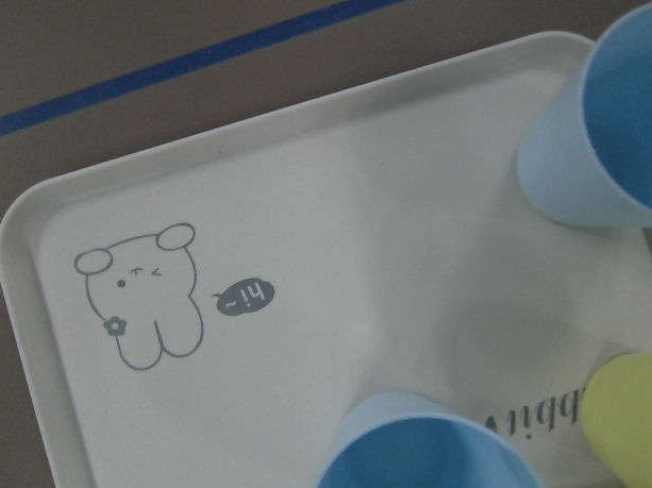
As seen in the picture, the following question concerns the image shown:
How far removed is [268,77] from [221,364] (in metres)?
0.141

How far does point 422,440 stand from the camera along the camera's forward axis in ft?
0.730

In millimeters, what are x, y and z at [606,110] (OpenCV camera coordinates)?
(124, -59, 217)

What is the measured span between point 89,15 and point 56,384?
0.182 meters

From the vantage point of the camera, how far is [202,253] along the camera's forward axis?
0.773 feet

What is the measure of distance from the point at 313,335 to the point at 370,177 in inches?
3.15

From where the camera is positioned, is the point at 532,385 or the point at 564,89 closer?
the point at 564,89

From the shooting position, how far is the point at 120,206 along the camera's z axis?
0.237 m

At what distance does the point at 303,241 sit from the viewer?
0.235 metres

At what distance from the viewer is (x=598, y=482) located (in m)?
0.219

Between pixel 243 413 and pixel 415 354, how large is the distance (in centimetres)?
8.4

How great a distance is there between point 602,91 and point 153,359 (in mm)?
230

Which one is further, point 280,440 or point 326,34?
point 326,34

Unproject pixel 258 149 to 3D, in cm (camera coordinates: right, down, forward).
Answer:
(-3.2, -4.5, 23.8)

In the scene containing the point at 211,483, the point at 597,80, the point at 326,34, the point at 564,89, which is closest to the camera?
the point at 564,89

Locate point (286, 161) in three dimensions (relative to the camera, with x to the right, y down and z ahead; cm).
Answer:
(-1.9, -4.0, 23.8)

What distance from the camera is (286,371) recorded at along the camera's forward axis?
0.752 feet

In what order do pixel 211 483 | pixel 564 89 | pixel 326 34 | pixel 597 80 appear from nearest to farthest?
pixel 564 89 → pixel 597 80 → pixel 211 483 → pixel 326 34

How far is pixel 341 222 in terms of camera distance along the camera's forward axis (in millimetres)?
236

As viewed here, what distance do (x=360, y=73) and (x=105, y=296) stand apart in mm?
163

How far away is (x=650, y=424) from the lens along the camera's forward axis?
0.165 meters

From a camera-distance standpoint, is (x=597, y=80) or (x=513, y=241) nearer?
(x=597, y=80)

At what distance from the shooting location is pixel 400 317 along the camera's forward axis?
23.1cm
